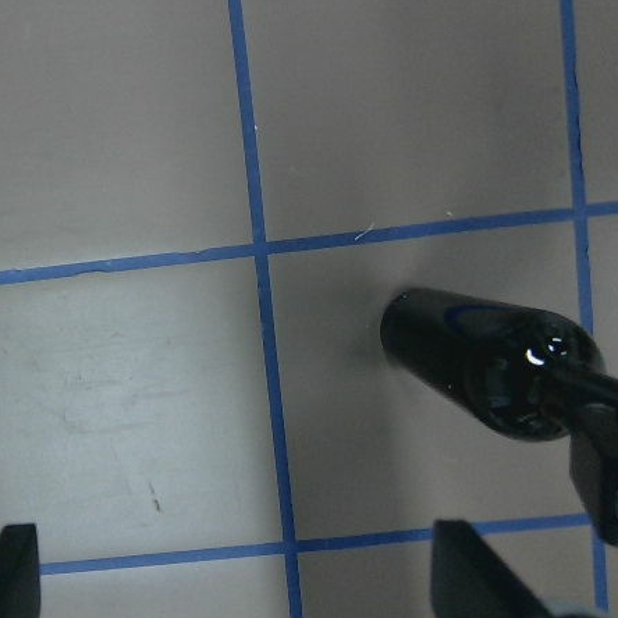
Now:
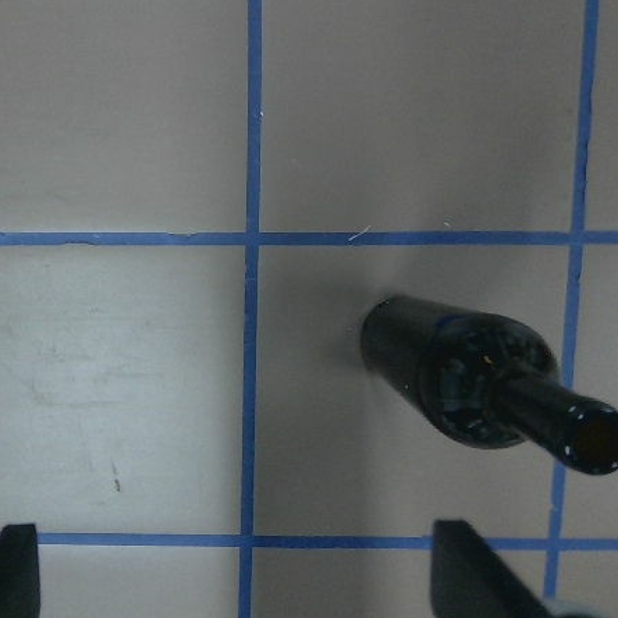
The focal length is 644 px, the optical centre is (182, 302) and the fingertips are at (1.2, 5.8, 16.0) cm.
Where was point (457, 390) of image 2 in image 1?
[503, 387]
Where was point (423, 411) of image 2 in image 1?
[468, 407]
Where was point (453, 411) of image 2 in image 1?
[500, 407]
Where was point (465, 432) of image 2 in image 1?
[514, 426]
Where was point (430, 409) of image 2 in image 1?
[478, 407]
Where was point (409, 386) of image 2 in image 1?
[453, 385]
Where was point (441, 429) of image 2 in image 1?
[488, 423]
